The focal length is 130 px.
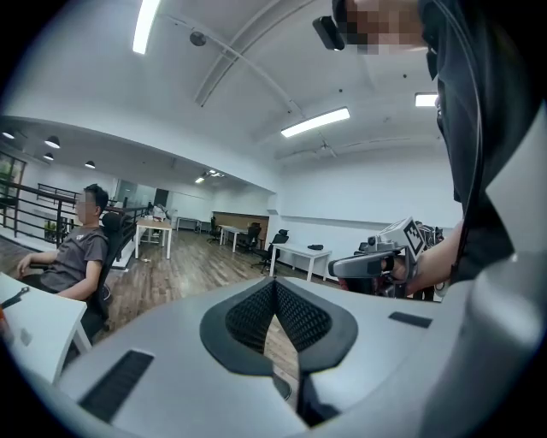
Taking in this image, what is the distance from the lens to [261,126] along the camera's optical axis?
2703 millimetres

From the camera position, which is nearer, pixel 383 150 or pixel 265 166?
pixel 383 150

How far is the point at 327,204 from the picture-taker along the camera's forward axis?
2.919 meters

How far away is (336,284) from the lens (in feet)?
8.198

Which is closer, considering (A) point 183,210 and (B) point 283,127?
(B) point 283,127

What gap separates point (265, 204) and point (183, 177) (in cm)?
425.5

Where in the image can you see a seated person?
(73,254)

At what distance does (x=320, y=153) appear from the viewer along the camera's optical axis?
2940mm

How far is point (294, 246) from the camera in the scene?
2724 millimetres

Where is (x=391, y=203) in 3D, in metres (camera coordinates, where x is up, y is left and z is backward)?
(0.261, -2.318, -2.015)

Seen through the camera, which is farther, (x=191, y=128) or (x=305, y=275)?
(x=305, y=275)

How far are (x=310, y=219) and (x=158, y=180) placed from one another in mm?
6419

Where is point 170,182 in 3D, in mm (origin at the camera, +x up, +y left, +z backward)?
(1541, 4707, -4846)

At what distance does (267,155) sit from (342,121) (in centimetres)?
213.4

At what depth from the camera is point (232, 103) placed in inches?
80.25

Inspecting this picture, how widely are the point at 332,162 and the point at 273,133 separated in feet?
5.300

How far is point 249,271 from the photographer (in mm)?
2790

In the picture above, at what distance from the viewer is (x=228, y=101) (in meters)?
1.990
